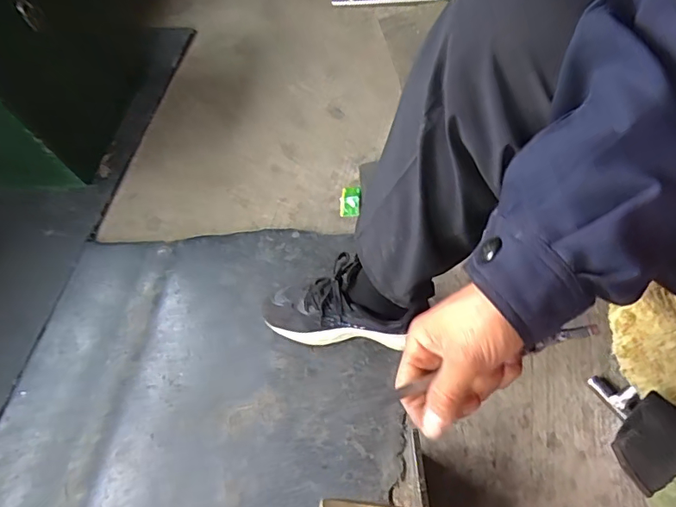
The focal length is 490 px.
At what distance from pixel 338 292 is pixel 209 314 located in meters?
0.25

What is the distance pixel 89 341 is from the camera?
0.80 m

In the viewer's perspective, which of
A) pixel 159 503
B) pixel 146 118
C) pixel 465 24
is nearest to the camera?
pixel 465 24

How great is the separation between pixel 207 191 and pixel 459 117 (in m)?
0.65

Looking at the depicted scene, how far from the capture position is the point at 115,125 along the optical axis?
3.149 ft

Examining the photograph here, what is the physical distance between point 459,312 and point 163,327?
60.1cm

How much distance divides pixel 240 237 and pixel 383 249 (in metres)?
0.37

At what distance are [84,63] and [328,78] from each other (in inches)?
17.48

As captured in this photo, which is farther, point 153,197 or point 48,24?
point 153,197

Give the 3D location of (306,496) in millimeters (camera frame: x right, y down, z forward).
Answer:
(-39, 309, 631)

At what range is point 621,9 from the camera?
325 mm

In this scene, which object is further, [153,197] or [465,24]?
[153,197]

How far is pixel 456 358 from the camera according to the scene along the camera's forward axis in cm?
31.2

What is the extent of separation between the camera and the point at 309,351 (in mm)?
739

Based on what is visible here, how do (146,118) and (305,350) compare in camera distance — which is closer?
(305,350)

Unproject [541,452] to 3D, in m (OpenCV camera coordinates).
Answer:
(0.256, 0.249, 0.600)

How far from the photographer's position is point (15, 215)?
97.5cm

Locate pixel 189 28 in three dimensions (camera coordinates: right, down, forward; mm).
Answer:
(-317, -483, 1081)

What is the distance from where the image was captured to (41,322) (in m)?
0.86

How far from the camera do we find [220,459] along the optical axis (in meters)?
0.68

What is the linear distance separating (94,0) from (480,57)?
843 millimetres

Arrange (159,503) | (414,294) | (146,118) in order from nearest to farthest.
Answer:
(414,294)
(159,503)
(146,118)

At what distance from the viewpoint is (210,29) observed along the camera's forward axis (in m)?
1.09
